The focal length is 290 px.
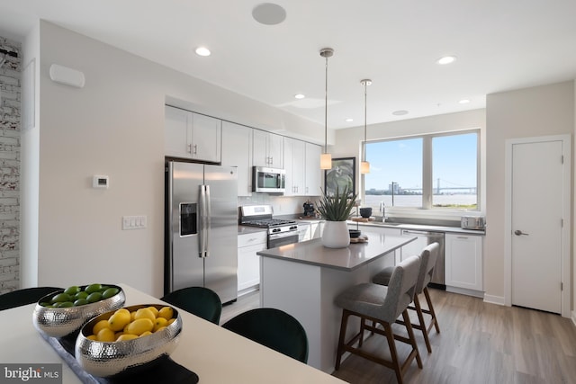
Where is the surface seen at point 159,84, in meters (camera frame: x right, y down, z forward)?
(-1.29, -1.09, 2.92)

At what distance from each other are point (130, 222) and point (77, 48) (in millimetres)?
1516

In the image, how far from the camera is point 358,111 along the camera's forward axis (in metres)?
4.55

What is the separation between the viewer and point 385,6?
2.00m

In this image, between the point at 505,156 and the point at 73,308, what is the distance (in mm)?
4358

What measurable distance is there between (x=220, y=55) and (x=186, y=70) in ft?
1.82

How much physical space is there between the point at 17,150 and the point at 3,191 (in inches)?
14.6

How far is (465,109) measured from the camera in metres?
4.39

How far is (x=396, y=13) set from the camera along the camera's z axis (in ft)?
6.81

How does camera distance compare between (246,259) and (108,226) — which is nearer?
(108,226)

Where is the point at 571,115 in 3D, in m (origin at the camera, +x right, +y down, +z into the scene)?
(3.16, -0.85, 3.23)

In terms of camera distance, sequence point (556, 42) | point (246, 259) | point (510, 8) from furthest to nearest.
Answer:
point (246, 259) > point (556, 42) > point (510, 8)

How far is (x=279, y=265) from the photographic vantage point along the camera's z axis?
2.31 m

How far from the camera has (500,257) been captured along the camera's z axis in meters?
3.62

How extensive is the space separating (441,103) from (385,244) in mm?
2564

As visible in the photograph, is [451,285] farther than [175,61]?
Yes

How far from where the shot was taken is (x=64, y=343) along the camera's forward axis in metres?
1.05

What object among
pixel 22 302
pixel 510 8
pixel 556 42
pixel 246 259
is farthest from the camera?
pixel 246 259

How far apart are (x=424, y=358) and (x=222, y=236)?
2366mm

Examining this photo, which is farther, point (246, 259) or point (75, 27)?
point (246, 259)

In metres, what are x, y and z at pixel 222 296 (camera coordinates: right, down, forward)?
(-0.79, 1.26, 3.49)

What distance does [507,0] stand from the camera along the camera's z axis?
191 cm

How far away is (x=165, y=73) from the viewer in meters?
2.96
